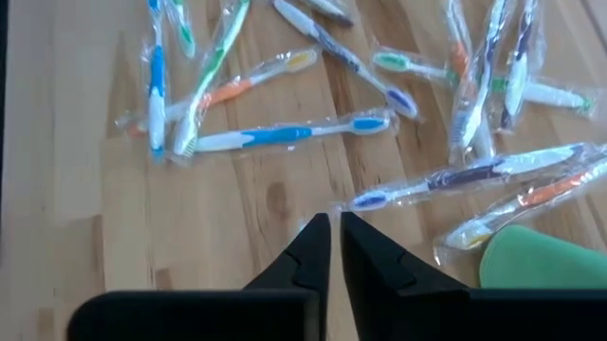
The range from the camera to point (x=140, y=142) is 27.5 centimeters.
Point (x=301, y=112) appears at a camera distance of 26.9 centimeters.
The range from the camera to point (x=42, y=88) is 29.7 centimeters.
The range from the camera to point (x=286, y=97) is 27.4 centimeters.
